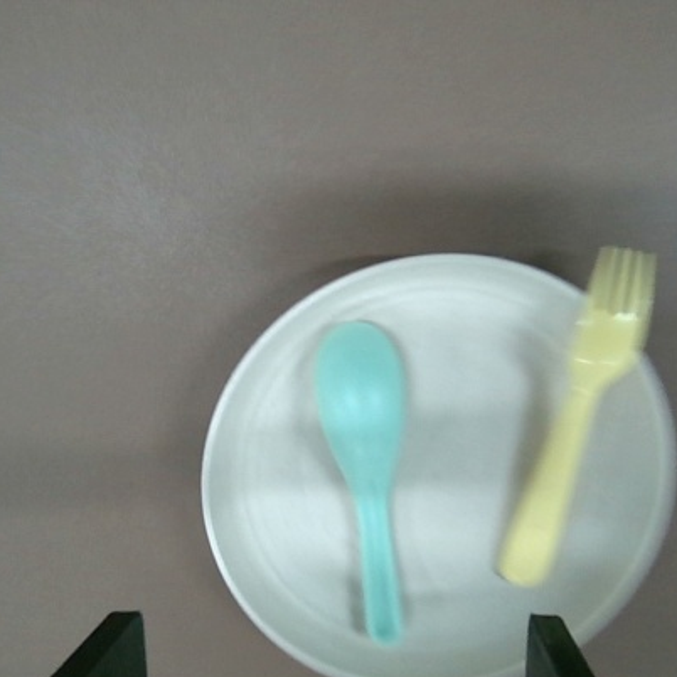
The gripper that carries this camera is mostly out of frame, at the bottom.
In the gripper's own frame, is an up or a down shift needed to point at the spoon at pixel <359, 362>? Up.
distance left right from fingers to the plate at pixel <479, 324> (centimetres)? Right 5.3 cm.
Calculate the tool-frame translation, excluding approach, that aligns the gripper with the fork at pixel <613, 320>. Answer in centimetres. Right 10.1 cm, up 8.9 cm.
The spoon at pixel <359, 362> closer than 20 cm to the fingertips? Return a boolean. True
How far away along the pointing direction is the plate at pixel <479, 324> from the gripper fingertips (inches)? 4.8 in.
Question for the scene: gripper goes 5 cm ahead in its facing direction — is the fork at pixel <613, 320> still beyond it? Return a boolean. True
